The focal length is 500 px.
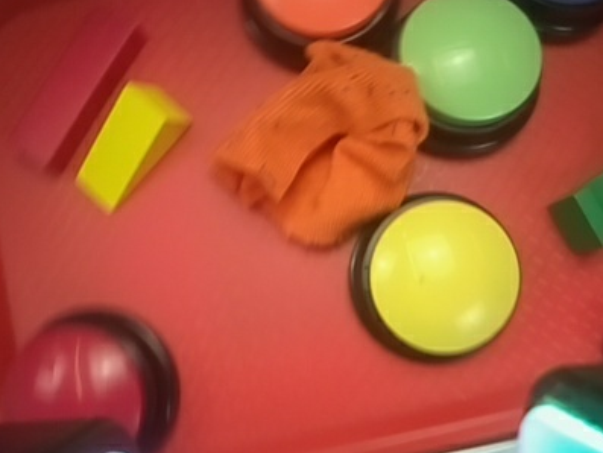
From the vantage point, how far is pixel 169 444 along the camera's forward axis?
254 millimetres

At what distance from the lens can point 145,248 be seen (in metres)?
0.272

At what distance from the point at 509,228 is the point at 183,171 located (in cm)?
17.9

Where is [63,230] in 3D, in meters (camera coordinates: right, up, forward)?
(-0.129, -0.002, 0.277)

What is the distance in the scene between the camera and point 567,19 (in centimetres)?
26.2

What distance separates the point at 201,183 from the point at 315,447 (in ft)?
0.495

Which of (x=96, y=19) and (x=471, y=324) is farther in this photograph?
(x=96, y=19)

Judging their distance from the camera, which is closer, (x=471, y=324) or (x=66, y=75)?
(x=471, y=324)

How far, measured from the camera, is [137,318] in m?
0.265

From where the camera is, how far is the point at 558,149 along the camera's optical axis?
26.8cm

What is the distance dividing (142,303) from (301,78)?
5.54 inches

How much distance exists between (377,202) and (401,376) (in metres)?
0.091

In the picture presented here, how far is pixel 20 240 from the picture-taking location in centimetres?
27.7

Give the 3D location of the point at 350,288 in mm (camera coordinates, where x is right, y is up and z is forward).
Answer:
(25, -32, 258)

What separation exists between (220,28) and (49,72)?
100 mm

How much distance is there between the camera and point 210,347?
26.1cm

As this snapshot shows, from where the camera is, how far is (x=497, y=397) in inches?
9.65

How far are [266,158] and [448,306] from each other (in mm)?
107

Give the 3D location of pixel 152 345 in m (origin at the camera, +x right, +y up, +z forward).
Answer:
(-0.076, -0.060, 0.254)

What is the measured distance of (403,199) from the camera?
0.797ft
